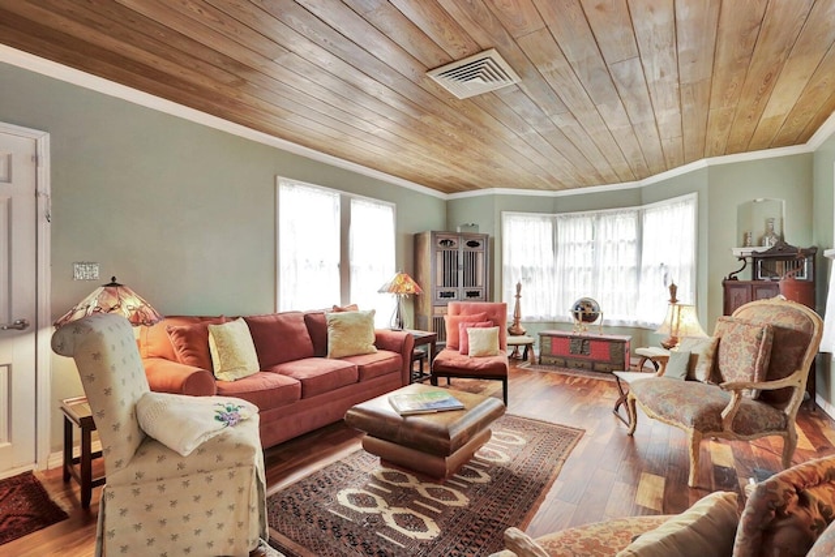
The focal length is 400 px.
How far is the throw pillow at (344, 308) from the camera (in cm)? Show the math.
Edges: (330, 309), (358, 307)
Physical span ≈ 29.7 cm
Apparent span = √((358 − 330)² + (309 − 307)²) = 28 px
Depth = focal length × physical span / apparent span = 400 × 29.7 / 28 = 424.3 cm
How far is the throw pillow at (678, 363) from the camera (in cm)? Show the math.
Edges: (680, 350), (674, 378)
Physical span ≈ 22.1 cm
Apparent span = √((680 − 674)² + (378 − 350)²) = 29 px
Depth = focal length × physical span / apparent span = 400 × 22.1 / 29 = 304.8 cm
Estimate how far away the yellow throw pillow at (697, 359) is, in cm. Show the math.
Edges: (699, 337), (699, 381)
Physical span ≈ 32.2 cm
Apparent span = 381 − 337 = 44 px
Depth = focal length × physical span / apparent span = 400 × 32.2 / 44 = 292.7 cm
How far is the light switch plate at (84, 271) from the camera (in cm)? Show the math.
Edges: (72, 271), (99, 271)
Physical span ≈ 18.5 cm
Apparent span = 99 − 72 = 27 px
Depth = focal length × physical span / apparent span = 400 × 18.5 / 27 = 274.1 cm
